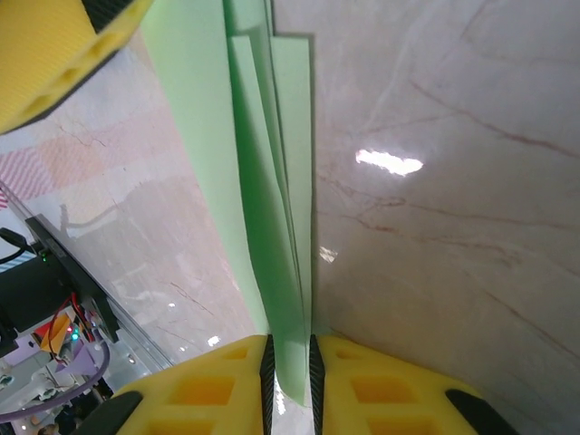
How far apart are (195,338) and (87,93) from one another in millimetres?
119

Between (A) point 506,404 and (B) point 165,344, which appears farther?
(B) point 165,344

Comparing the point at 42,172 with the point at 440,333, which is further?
the point at 42,172

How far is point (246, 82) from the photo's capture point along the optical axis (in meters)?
0.070

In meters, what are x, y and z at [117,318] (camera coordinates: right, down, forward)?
(-0.153, 0.091, 0.322)

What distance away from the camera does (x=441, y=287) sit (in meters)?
0.061

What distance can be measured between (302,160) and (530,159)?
0.038m

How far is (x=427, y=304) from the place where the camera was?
0.211 ft

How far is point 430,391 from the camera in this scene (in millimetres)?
61

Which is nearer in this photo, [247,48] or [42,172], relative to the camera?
[247,48]

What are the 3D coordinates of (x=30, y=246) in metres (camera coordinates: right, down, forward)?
(-0.297, 0.033, 0.411)

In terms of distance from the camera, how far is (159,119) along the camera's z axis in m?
0.103

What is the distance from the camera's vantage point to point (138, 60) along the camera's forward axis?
9.7cm

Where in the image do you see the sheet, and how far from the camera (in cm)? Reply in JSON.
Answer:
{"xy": [263, 181], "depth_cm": 8.0}

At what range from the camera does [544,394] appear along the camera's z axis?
0.056m

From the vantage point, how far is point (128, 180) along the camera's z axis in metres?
0.144

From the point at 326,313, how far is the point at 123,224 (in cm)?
12.7

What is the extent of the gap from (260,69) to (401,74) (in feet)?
0.091
